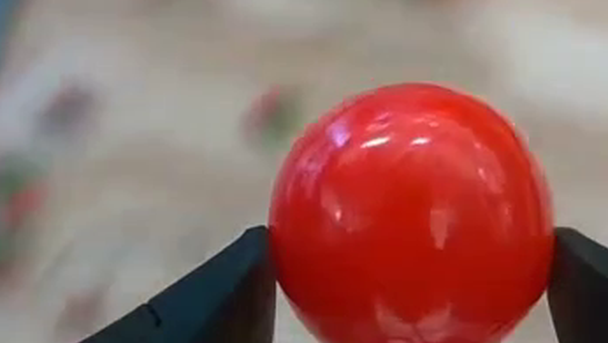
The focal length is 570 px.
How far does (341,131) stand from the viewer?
98 millimetres

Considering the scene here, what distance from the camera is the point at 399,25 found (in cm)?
32.9

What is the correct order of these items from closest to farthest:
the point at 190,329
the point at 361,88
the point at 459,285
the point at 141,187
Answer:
1. the point at 190,329
2. the point at 459,285
3. the point at 361,88
4. the point at 141,187

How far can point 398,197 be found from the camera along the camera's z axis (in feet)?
0.298

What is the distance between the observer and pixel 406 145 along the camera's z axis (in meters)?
0.092

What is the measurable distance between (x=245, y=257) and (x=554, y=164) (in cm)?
24.0

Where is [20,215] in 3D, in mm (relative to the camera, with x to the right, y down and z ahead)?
(-192, 30, 417)

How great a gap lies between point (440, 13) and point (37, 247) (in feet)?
0.998

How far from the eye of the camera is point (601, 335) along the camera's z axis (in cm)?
8.2

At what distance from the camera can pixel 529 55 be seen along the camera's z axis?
0.299 meters

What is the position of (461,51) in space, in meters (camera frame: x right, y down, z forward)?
(0.089, -0.067, 0.314)

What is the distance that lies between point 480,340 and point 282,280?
35mm

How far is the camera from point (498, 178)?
0.090 m

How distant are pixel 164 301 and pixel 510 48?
10.79 inches

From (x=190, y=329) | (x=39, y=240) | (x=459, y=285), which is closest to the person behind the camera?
(x=190, y=329)

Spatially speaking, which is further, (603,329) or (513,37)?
(513,37)

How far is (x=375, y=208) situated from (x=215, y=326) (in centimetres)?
3.2

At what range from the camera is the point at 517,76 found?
30.0cm

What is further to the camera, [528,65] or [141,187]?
[141,187]

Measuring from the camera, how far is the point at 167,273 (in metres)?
0.367

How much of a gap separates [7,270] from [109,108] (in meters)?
0.131

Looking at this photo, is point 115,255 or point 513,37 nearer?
point 513,37

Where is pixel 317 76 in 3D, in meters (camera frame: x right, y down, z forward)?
(0.009, -0.057, 0.346)
